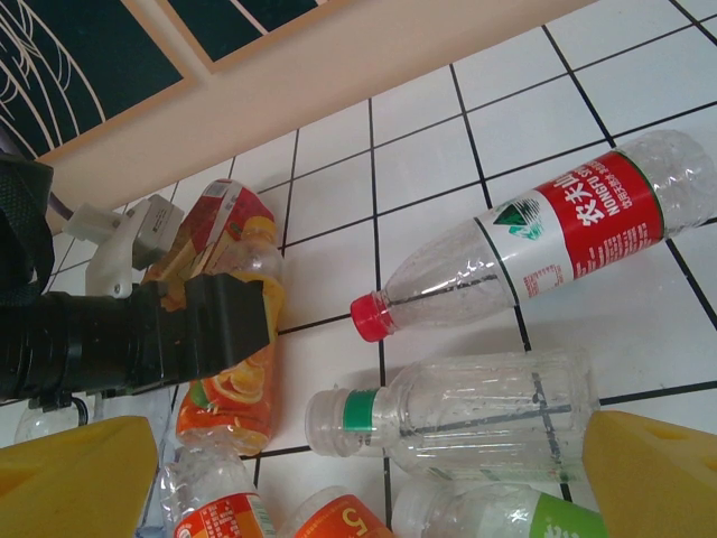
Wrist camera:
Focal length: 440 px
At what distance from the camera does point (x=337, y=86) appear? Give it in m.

The estimated depth of point (x=337, y=86) from the camera is 0.529 meters.

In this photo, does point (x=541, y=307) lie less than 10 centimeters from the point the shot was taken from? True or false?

false

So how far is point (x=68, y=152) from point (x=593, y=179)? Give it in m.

From point (x=68, y=152) to point (x=593, y=179) it is 0.640 meters.

